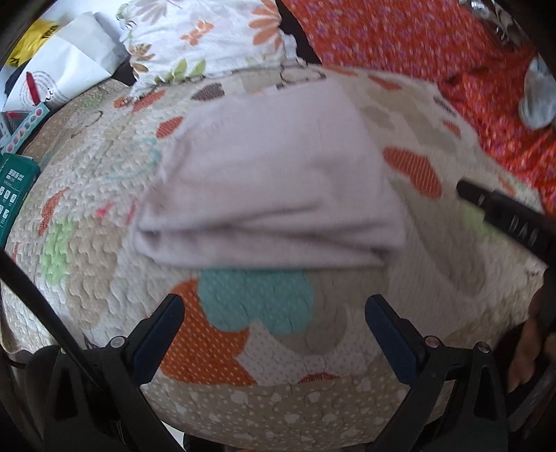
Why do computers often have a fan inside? A fan moves air through the computer to carry heat away from parts such as the processor.
Which would the camera see as farther away: the spot at pixel (x=370, y=313) or the pale pink garment at (x=271, y=173)? the pale pink garment at (x=271, y=173)
Guess how far the point at (x=271, y=351) is from the lens. 13.0 cm
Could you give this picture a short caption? Folded pale cloth on a patterned bedspread
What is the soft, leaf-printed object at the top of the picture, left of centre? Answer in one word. Pillow
What's the depth of the spot at pixel (x=215, y=176) in this frame? 16.2 cm
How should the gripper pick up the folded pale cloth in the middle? Pinch one edge of the cloth gently and lift slowly so it doesn't snag or drag the bedding beneath.
The point at (x=271, y=351) to the pale pink garment at (x=271, y=173), how far? 13.0 cm
